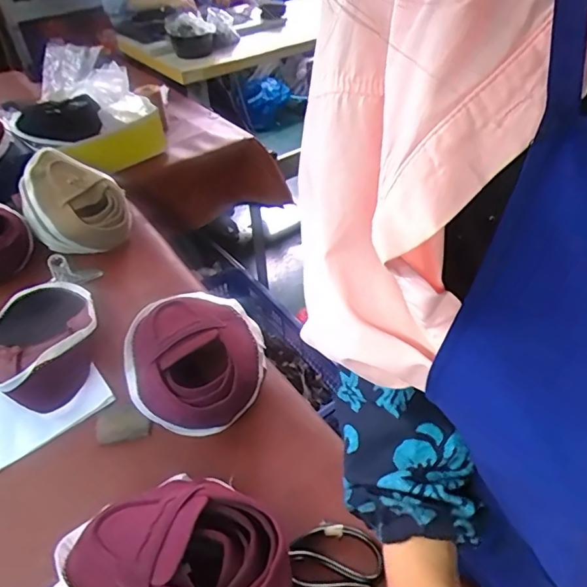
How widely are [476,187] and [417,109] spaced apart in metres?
0.04

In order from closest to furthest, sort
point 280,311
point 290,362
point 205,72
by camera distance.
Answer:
1. point 290,362
2. point 280,311
3. point 205,72

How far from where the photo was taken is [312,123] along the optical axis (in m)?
0.25

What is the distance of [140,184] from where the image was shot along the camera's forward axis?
44.22 inches

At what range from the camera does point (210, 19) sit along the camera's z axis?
74.97 inches

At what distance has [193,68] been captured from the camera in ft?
6.14

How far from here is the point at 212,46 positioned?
75.32 inches

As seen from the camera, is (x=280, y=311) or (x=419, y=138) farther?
(x=280, y=311)

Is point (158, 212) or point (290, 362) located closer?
point (158, 212)

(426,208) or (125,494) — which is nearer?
(426,208)

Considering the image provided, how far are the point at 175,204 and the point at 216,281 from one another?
0.44 meters

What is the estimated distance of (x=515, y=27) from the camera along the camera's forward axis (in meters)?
0.18

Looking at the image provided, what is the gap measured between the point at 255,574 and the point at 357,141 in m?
0.38

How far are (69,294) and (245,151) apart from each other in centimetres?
74.1

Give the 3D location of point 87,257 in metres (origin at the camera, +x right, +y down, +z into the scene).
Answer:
(-0.392, -0.069, 0.939)

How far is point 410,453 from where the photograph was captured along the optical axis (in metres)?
0.35

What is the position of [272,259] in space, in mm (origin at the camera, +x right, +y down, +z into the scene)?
(-96, -152, 2235)

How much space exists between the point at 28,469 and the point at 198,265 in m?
1.57

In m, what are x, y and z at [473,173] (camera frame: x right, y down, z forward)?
(0.067, -0.045, 0.185)

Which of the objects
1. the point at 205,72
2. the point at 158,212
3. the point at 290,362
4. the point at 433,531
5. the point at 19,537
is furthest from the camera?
the point at 205,72

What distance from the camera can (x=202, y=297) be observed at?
28.67 inches

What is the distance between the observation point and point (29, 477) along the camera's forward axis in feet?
1.99

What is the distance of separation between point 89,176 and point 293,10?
5.652 ft
